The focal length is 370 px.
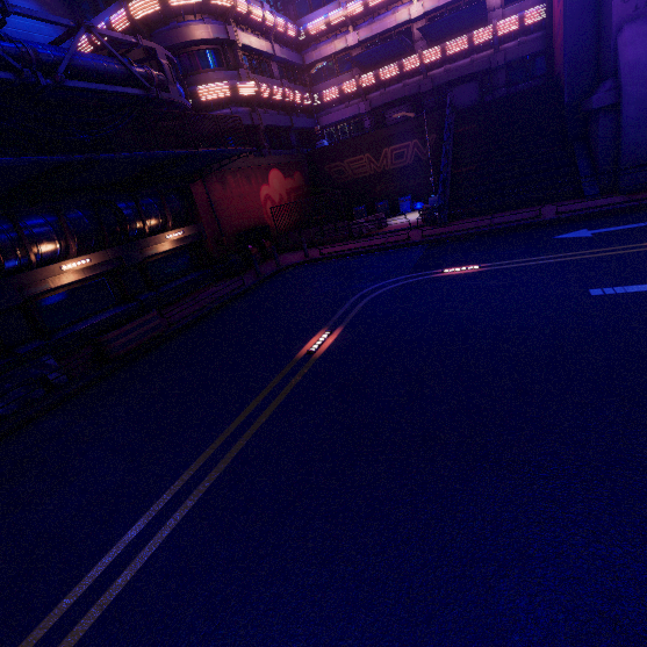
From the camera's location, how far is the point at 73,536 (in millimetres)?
5087

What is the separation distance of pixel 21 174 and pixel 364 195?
23333mm

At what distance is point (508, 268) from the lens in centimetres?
1089

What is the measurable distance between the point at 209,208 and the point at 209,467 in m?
17.5

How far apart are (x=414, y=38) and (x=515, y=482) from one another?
3404 centimetres

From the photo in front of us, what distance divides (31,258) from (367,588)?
14991 millimetres

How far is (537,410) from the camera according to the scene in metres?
5.06

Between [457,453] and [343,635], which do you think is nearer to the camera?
[343,635]

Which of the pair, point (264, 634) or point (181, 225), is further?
point (181, 225)

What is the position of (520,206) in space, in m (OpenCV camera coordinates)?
(9.55, -5.64, 17.97)

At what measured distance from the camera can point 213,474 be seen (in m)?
5.56

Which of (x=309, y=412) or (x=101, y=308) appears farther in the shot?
(x=101, y=308)

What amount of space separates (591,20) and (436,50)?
1286 centimetres

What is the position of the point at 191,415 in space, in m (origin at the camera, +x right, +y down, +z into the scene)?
(-2.65, 1.86, 7.46)

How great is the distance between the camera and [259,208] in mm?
24433

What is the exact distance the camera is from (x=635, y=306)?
7024 mm

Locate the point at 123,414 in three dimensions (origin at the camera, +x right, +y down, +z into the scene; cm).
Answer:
(-444, 203, 830)

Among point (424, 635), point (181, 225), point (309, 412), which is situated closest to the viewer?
point (424, 635)

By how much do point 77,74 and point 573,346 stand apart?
57.6 ft

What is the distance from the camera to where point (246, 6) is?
24.3 m

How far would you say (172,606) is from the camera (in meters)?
3.75

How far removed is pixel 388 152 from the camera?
91.4ft

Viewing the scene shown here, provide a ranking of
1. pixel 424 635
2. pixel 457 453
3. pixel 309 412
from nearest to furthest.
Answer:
pixel 424 635 → pixel 457 453 → pixel 309 412
